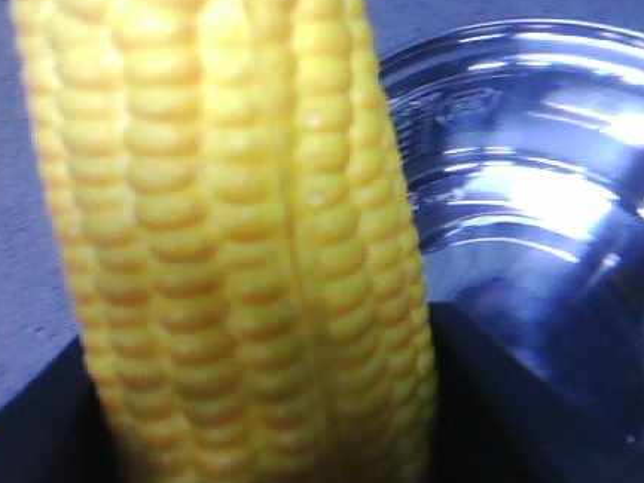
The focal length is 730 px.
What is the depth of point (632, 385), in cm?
33.7
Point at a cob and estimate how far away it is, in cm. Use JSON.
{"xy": [222, 173], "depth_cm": 7.8}
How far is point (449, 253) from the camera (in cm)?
37.6
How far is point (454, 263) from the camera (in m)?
0.375
